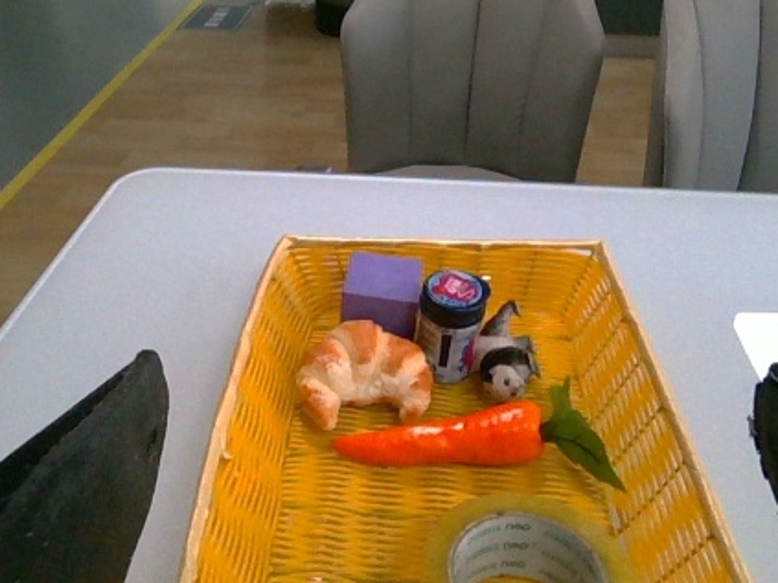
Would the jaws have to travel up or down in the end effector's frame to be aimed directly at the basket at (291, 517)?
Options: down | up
down
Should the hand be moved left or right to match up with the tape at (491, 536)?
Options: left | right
right
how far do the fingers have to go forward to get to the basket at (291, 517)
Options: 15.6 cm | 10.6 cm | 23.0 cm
23.0 cm
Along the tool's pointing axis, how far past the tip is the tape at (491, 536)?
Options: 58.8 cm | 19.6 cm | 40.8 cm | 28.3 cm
19.6 cm
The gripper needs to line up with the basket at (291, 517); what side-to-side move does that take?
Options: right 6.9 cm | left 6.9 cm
left 6.9 cm
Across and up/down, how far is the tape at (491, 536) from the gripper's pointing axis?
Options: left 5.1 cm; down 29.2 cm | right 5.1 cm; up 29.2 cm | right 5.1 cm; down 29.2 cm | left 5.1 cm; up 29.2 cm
right 5.1 cm; down 29.2 cm
